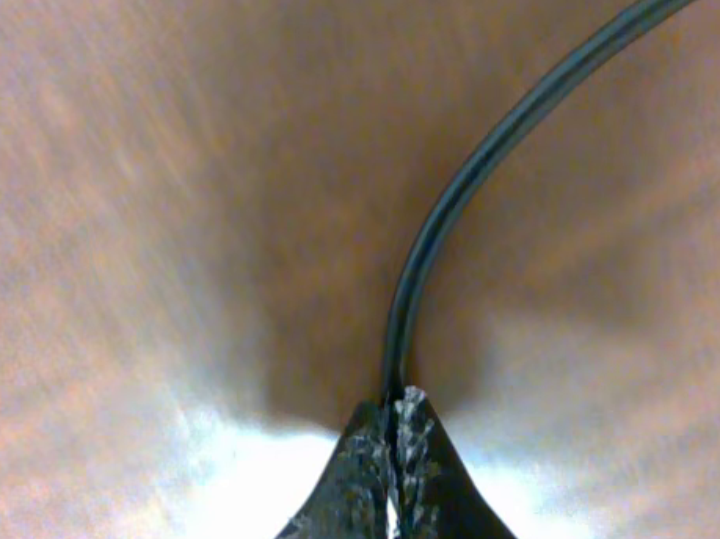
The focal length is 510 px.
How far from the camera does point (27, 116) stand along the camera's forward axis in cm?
9.7

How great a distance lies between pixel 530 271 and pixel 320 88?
0.169ft

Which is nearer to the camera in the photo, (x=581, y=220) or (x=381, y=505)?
(x=381, y=505)

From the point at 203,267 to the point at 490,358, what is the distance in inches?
2.31

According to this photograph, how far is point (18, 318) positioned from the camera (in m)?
0.105

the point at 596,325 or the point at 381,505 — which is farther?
the point at 596,325

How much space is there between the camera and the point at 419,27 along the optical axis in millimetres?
88

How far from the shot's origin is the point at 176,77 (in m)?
0.093

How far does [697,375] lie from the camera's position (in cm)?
9.7

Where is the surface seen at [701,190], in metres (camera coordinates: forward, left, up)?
(0.089, -0.062, 0.014)

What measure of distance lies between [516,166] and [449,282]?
25 mm

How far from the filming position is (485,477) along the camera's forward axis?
0.104 m

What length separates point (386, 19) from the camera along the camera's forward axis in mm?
88

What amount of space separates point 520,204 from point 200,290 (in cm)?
6.3

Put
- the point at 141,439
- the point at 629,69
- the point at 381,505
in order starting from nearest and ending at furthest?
1. the point at 381,505
2. the point at 629,69
3. the point at 141,439

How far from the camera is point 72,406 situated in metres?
0.109

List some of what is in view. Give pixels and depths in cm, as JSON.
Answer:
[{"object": "white glare", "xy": [200, 445], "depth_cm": 10.8}]

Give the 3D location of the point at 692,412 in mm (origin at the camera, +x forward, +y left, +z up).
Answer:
(98, -67, -29)
